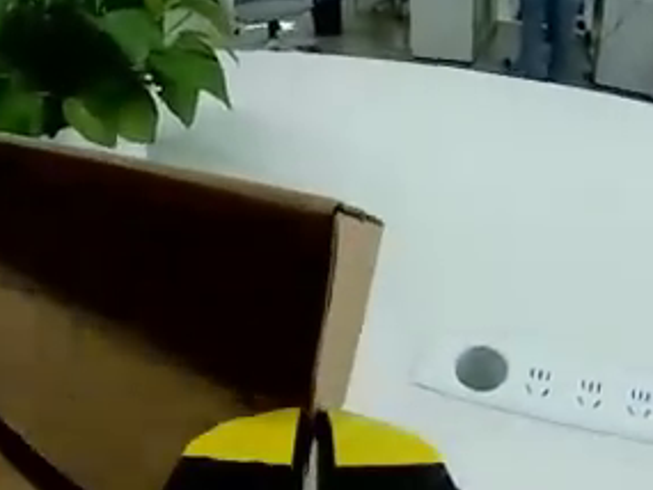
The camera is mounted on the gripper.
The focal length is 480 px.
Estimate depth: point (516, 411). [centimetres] 31.0 centimetres.
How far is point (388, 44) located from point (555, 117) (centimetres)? 289.2 centimetres.
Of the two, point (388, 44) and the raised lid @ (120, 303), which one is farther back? Point (388, 44).
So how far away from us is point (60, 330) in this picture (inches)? 8.0 inches.
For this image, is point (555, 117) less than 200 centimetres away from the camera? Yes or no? Yes.
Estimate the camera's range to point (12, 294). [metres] 0.220 metres.
